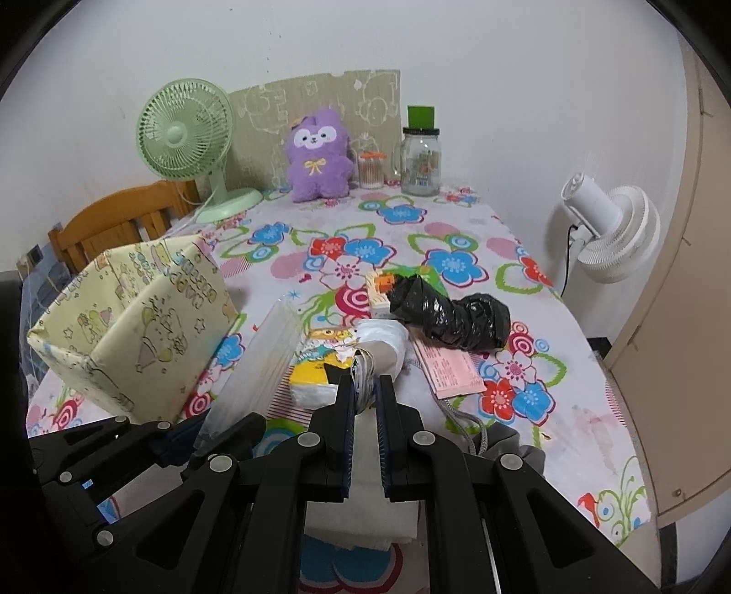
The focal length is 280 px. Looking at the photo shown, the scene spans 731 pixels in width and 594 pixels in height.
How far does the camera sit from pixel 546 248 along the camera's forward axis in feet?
2.345

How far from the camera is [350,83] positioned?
47.6cm

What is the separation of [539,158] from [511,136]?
101 mm

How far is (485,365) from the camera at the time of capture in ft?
0.691

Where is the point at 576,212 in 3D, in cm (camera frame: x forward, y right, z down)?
(49.5, 50.5, -23.9)

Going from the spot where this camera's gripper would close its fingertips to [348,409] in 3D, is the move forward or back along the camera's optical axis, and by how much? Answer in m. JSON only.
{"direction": "back", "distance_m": 0.032}

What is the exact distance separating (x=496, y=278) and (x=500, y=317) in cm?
11.6

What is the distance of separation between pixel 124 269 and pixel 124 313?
177mm

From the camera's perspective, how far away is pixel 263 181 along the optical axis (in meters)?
0.639

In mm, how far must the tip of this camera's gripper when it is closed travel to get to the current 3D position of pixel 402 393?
79

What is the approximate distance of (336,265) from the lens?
33.2 cm

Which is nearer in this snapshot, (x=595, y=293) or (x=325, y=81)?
(x=325, y=81)

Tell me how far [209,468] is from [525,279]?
1.129 ft

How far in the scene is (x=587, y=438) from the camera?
0.481 ft

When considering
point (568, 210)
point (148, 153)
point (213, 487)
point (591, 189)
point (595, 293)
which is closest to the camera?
point (213, 487)

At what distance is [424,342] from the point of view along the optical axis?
0.222 metres

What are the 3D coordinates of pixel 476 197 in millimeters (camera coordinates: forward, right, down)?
(521, 237, -243)

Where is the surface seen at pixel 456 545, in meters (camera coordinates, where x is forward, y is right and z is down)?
(0.040, 0.019, 0.047)

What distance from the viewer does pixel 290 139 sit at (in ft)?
1.666

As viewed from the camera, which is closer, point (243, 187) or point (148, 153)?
point (148, 153)

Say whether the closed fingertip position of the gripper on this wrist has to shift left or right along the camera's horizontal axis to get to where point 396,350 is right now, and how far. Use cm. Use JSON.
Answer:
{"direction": "right", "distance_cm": 2.0}

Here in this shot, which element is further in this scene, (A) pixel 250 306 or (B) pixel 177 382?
(A) pixel 250 306

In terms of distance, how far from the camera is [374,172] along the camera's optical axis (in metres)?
0.551

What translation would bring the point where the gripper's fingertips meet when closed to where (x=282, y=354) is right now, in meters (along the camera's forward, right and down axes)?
(0.043, -0.053, -0.010)

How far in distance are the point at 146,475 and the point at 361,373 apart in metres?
0.192

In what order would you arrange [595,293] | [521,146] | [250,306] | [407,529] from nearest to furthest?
[407,529]
[250,306]
[521,146]
[595,293]

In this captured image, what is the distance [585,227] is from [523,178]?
8.15 inches
